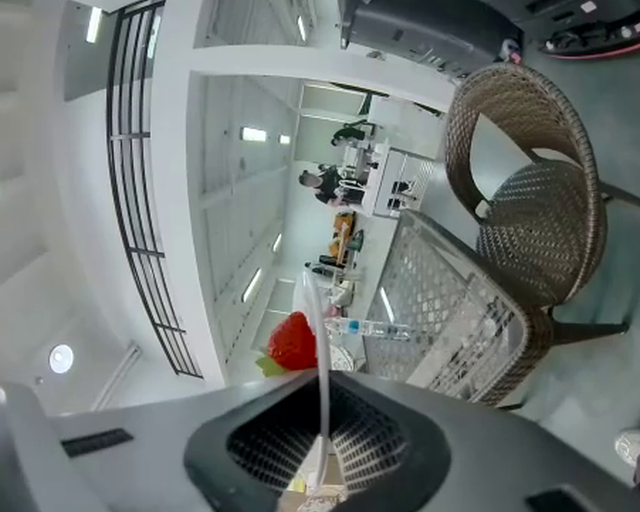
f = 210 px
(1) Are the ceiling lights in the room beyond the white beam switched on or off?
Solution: The ceiling lights are switched on.
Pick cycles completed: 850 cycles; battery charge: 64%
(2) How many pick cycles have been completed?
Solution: 850 cycles
(3) how far between the point at (342, 358) and the spot at (388, 107)
Give it in m. Just the number.
Solution: 4.250
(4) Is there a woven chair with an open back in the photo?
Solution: Yes, there is.
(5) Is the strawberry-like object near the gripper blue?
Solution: No, it is red.
